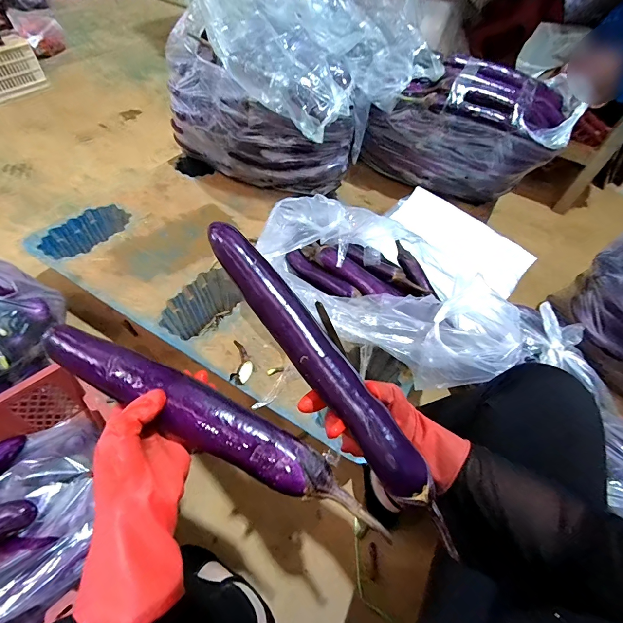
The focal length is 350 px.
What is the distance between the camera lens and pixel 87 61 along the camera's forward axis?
1707mm

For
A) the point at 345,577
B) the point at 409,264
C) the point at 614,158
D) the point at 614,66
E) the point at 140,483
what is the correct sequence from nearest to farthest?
the point at 140,483, the point at 345,577, the point at 409,264, the point at 614,66, the point at 614,158

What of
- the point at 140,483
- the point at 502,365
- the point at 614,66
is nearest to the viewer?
the point at 140,483

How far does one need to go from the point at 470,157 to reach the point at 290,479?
97.3 centimetres

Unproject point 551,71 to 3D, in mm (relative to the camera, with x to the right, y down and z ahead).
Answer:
(821, -821, 1190)

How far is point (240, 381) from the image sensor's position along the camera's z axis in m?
0.682

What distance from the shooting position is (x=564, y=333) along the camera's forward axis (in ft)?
2.538

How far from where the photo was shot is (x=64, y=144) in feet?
4.363

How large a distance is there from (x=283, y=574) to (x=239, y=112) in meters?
1.007

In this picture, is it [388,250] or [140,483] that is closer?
[140,483]

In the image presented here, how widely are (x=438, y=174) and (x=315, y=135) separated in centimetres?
45.8

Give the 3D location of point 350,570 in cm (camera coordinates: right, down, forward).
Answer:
(7.2, 47.6, 64.0)

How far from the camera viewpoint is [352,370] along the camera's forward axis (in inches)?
14.10

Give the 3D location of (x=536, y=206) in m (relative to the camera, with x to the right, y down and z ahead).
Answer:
(0.874, -0.409, 1.350)

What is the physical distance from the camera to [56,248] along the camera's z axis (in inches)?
34.82

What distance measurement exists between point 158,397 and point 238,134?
808 millimetres

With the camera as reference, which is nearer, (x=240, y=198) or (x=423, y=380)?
(x=423, y=380)

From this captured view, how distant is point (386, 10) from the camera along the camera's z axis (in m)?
0.918

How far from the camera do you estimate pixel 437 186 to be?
3.476 ft

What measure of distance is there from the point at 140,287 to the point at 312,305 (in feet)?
1.426

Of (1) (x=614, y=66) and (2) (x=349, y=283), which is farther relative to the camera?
(1) (x=614, y=66)

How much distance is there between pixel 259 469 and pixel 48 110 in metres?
1.821

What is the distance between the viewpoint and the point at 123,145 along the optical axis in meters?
1.365
